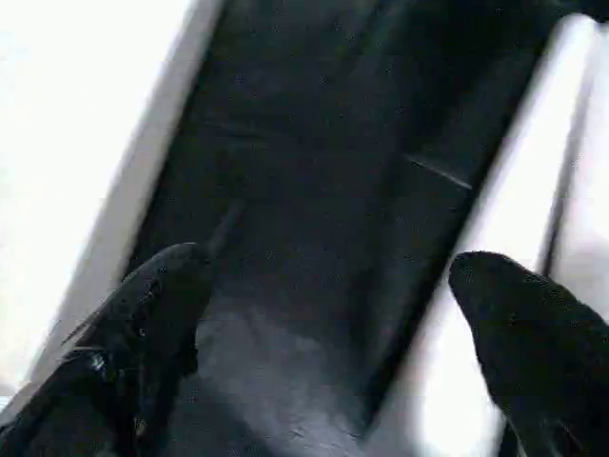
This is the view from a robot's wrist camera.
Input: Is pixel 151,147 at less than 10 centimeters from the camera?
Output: No
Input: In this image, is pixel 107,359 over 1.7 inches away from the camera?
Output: Yes
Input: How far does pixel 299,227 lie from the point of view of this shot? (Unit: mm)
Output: 204 millimeters
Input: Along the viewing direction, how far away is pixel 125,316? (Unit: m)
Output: 0.067 meters
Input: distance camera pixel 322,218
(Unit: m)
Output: 0.206 meters
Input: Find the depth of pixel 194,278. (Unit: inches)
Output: 3.5 inches
